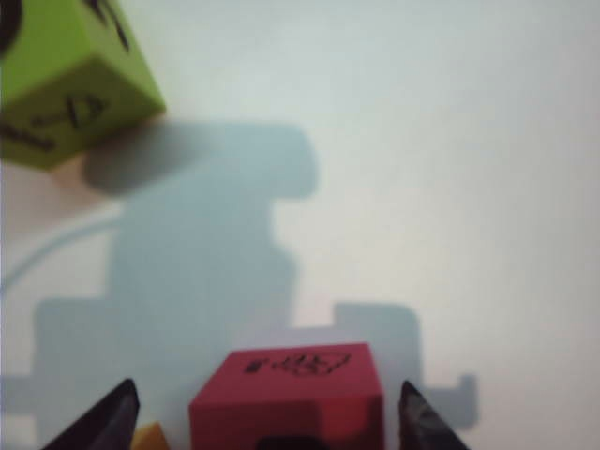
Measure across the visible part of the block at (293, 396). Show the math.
Physical size ≈ 5.0 cm
Endpoints: (196, 396), (382, 396)
Apparent size = 382 − 196 = 186 px
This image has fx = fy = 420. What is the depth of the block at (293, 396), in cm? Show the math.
Distance from the camera = focal length × physical size / apparent size = 420 × 5.0 / 186 = 11.3 cm
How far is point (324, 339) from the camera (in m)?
0.158
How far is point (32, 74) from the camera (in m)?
0.110
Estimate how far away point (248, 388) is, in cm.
11.9
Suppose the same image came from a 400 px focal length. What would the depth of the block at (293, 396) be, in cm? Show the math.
Distance from the camera = focal length × physical size / apparent size = 400 × 5.0 / 186 = 10.8 cm
